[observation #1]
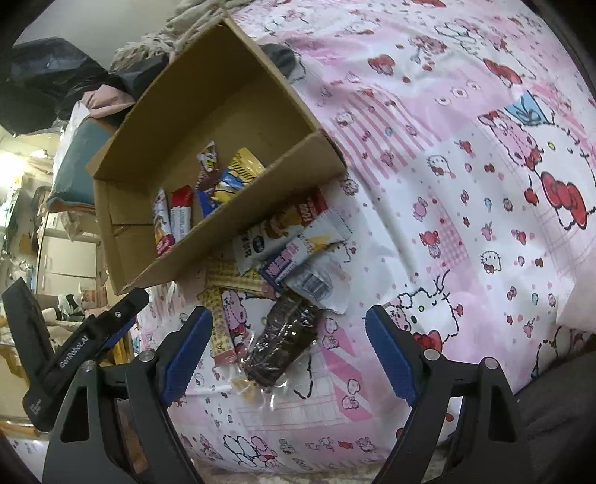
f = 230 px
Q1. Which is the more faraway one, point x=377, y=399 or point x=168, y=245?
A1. Point x=168, y=245.

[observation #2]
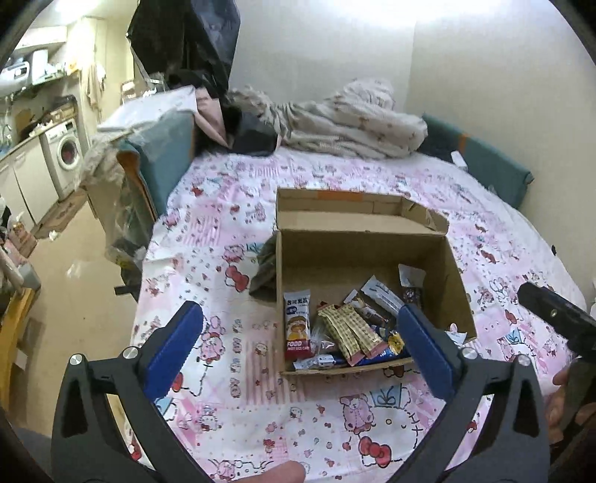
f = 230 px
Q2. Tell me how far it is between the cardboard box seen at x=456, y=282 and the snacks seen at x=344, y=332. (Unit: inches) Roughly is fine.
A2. 8 inches

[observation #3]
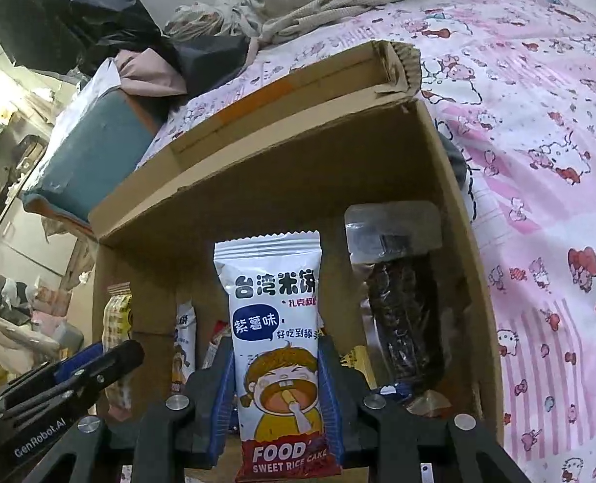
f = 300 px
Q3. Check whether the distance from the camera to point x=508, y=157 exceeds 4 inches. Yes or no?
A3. yes

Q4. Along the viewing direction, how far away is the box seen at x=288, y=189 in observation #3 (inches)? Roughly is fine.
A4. Close to 8 inches.

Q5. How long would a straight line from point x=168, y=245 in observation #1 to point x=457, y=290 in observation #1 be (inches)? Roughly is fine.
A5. Approximately 12 inches.

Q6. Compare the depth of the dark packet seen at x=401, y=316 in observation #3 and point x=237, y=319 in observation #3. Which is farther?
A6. The dark packet seen at x=401, y=316 in observation #3, it's more distant.

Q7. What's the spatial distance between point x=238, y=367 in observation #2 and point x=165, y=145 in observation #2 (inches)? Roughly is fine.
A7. Close to 21 inches.

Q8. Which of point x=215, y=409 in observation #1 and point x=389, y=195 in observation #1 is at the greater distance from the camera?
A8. That's point x=215, y=409 in observation #1.

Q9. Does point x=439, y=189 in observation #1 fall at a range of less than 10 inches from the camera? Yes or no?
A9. yes

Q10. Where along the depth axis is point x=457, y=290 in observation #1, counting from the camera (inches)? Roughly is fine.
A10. Point x=457, y=290 in observation #1 sits about 5 inches away.

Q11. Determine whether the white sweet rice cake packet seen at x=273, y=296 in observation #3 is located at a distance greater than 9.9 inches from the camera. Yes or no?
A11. no

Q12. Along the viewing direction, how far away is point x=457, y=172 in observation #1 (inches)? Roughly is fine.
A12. The depth is 5 inches.

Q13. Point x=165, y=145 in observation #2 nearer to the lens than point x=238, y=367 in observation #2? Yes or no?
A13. no

